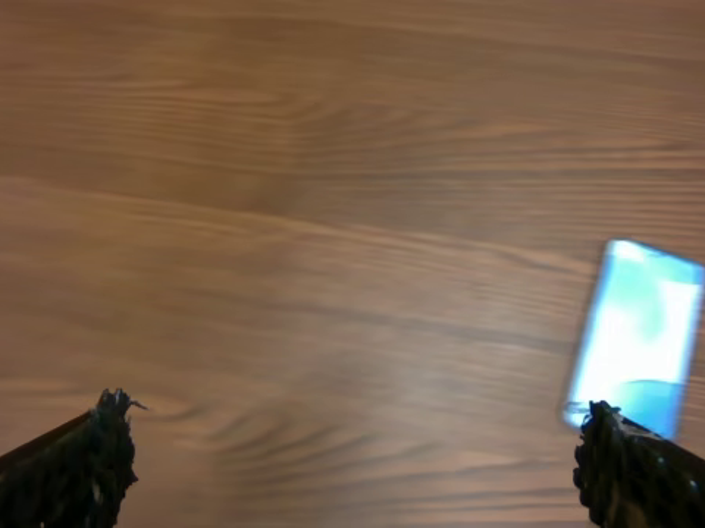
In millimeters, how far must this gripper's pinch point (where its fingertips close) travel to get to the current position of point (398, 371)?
279

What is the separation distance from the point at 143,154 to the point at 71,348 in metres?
0.177

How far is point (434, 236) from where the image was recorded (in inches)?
15.72

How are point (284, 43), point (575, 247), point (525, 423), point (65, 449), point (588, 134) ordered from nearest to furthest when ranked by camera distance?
1. point (65, 449)
2. point (525, 423)
3. point (575, 247)
4. point (588, 134)
5. point (284, 43)

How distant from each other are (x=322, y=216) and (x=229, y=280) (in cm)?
9.4

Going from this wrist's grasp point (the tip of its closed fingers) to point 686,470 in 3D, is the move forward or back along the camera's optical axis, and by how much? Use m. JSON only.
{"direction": "back", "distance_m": 0.028}

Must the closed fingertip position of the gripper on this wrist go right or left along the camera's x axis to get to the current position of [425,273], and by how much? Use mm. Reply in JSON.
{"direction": "right", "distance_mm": 59}

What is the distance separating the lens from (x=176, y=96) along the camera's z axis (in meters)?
0.451

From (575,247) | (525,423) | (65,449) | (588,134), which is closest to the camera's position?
(65,449)

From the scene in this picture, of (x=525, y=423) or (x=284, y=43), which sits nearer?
(x=525, y=423)

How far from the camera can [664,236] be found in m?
0.392

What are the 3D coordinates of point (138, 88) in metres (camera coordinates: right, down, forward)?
(-0.203, -0.167, 0.455)

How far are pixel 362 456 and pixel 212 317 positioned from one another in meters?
0.159

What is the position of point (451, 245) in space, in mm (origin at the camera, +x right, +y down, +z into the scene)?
(83, -15, 396)

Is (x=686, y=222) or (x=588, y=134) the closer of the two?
(x=686, y=222)

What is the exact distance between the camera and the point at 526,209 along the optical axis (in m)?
0.404

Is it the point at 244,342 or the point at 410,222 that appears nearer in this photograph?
the point at 244,342

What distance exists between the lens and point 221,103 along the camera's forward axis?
44.7cm

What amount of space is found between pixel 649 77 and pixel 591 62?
0.056 m

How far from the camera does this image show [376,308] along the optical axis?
383mm

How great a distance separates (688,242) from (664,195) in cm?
4.5

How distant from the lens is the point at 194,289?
1.288 ft

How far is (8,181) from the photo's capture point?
42.9 cm

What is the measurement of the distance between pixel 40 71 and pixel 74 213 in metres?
0.163

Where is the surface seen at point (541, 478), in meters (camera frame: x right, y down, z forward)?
(0.137, 0.156, 0.341)

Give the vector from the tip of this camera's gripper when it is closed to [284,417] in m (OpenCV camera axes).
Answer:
(-0.052, 0.082, 0.265)

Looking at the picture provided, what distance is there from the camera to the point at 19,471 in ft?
0.218
